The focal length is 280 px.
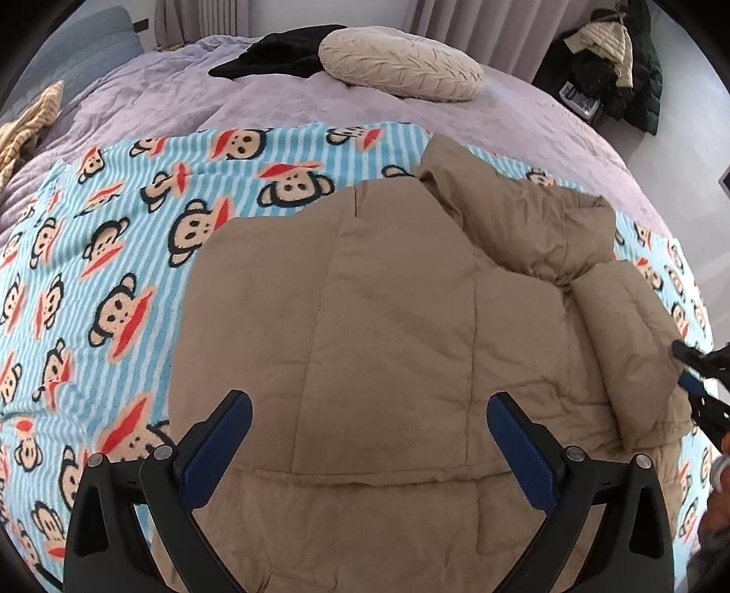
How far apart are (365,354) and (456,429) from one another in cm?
6.8

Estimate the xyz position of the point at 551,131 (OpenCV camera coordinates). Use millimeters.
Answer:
(453, -446, 480)

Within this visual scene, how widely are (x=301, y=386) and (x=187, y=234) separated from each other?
7.74 inches

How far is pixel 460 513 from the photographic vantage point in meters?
0.13

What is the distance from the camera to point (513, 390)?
162 mm

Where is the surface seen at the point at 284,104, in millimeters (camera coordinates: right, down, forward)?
(-137, -341, 356)

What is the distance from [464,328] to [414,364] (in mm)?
41

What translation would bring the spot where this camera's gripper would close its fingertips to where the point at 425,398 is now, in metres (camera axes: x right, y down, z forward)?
(0.032, 0.013, 0.020)

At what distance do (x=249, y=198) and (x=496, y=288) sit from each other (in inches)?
9.38

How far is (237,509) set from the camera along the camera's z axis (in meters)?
0.12

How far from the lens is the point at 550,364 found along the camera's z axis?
0.557ft

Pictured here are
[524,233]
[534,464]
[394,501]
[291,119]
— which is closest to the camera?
[534,464]

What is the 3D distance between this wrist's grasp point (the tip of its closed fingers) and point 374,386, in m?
0.02

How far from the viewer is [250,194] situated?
0.817 ft

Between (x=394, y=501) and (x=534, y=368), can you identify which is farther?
(x=534, y=368)

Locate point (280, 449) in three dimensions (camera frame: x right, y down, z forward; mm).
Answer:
(-45, 71, 129)

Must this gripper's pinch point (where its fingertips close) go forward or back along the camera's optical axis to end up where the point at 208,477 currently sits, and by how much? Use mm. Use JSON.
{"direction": "back", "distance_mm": 66}

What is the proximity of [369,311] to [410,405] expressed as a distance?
5.9cm

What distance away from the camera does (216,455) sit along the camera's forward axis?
0.237ft

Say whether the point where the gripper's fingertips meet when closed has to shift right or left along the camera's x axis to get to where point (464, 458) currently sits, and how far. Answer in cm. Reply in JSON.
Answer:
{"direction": "right", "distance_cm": 5.9}

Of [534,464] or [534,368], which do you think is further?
[534,368]

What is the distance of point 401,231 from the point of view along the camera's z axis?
19.7cm

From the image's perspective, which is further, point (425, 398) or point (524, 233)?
point (524, 233)

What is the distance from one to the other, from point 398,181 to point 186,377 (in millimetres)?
213

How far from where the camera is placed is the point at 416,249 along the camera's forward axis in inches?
7.44

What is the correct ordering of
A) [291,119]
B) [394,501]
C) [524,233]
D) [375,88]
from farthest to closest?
[375,88], [291,119], [524,233], [394,501]

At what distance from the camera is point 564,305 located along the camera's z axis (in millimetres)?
212
